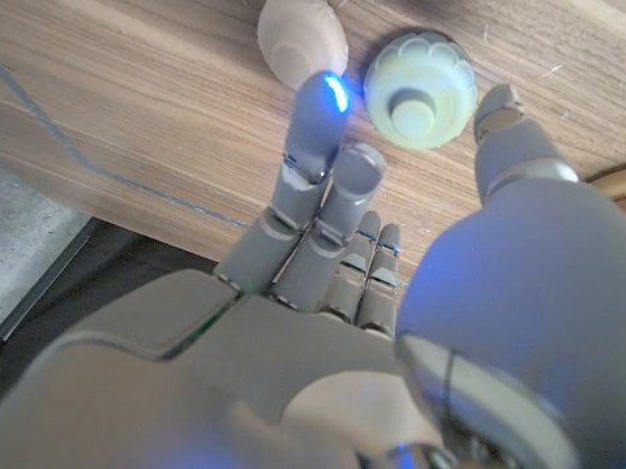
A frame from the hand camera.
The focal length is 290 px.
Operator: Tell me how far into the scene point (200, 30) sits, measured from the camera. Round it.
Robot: 8 in
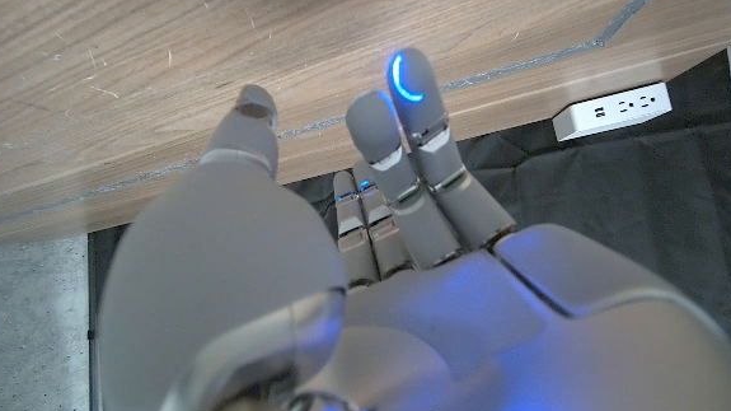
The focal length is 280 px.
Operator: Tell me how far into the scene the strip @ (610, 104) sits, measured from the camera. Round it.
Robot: 18 in
